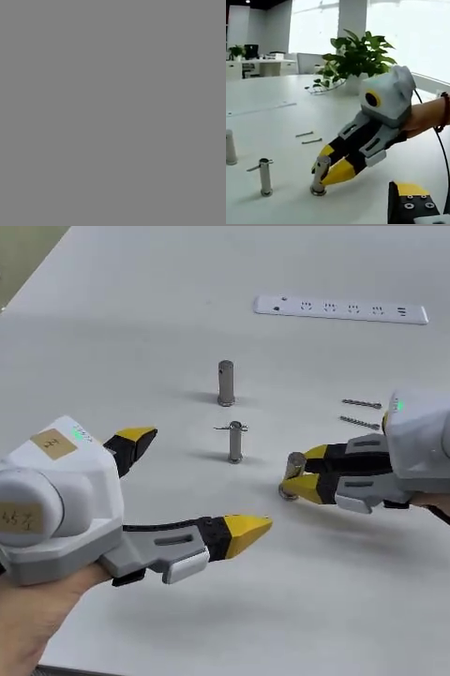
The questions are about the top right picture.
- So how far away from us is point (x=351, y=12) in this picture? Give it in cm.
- 279.7cm
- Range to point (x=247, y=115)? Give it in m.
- 0.449m
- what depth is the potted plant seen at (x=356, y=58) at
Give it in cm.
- 82.0cm
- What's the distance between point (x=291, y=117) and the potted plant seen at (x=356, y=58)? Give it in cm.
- 50.1cm
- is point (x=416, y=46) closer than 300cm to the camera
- yes
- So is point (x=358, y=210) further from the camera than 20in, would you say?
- no
